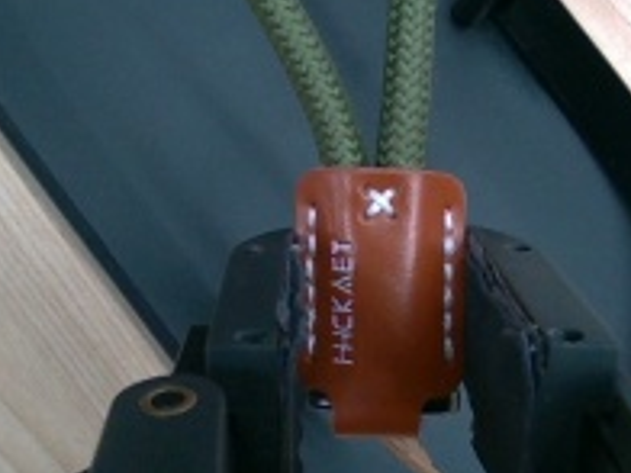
true distance the tray at pixel [59, 56] to the spot at [172, 403]: 0.18 m
range to the tray at pixel [59, 56]: 0.22 m
the spot at [597, 355] ↔ the spot at [539, 149] distance: 0.17 m
the spot at [191, 82] camera depth: 0.22 m
Distance (the spot at [27, 207], the spot at [616, 194]): 0.19 m
